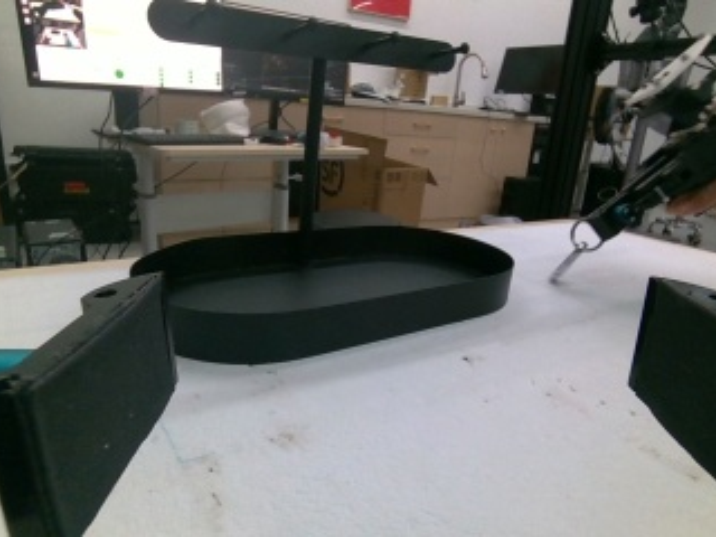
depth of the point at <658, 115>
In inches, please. ~17 inches
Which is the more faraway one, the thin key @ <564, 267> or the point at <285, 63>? the point at <285, 63>
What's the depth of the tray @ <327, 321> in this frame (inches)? ~11 inches
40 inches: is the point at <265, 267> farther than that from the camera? nope
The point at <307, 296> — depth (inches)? ~14 inches
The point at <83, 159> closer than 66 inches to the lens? nope
